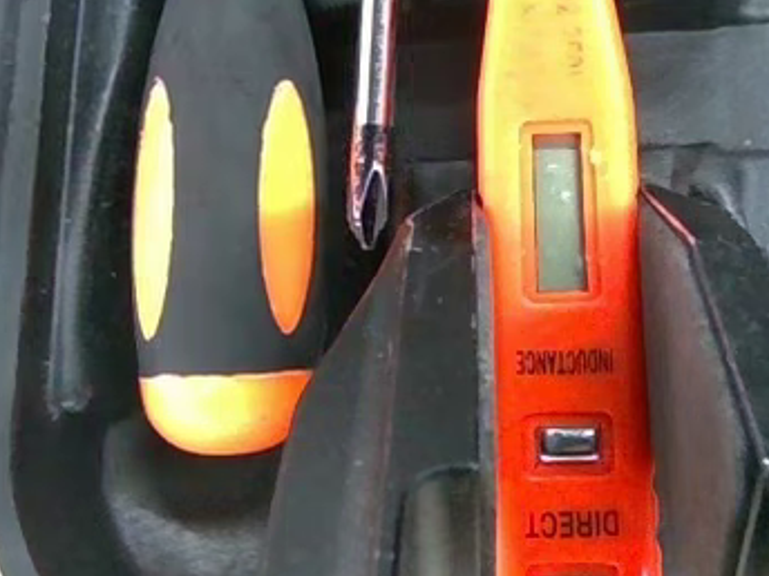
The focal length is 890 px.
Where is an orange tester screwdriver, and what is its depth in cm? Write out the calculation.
Position in the image: (555, 237)
Opposite edges: (480, 159), (636, 150)
Size in the image = √((636 - 480)² + (159 - 150)²) = 156 px
True size ≈ 1.6 cm
Distance from the camera = focal length · true size / size in the image = 890 · 1.6 / 156 = 9.1 cm
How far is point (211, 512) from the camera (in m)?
0.106
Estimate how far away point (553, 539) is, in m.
0.087
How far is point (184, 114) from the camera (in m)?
0.104
